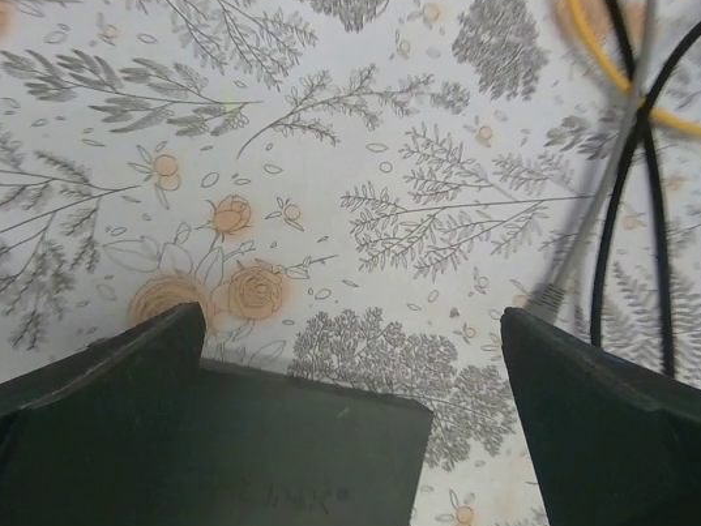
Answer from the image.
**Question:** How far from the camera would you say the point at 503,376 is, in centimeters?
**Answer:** 28.3 centimeters

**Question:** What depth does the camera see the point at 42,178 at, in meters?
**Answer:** 0.231 meters

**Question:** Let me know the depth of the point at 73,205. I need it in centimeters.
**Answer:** 23.3 centimeters

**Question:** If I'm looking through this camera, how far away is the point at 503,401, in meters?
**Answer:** 0.283 meters

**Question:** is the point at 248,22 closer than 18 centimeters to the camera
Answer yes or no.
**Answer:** no

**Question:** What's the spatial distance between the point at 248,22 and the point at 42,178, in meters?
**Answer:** 0.123 meters

